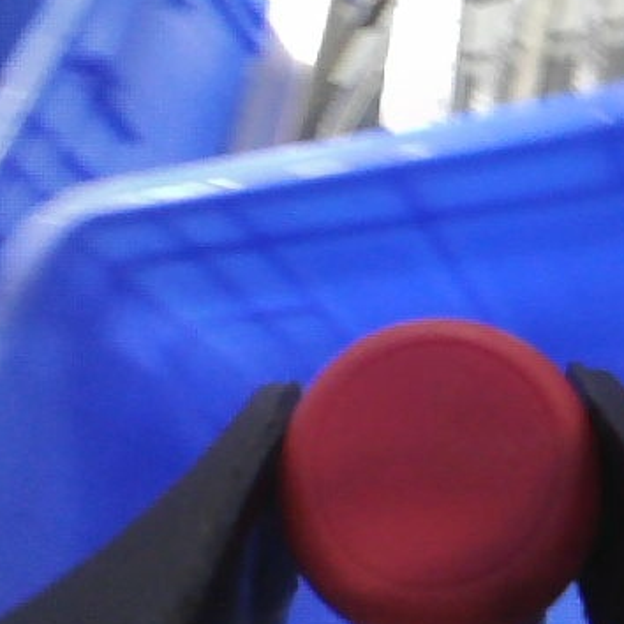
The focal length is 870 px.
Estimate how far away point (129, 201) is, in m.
0.317
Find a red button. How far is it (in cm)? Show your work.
Pixel: (441, 468)
Endpoints: (282, 484), (596, 484)
Apparent size = 596 - 282 = 314 px
True size: about 3.5 cm
Depth = focal length * true size / apparent size = 870 * 3.5 / 314 = 9.7 cm
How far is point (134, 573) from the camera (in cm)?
7.2
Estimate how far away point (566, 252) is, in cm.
31.3
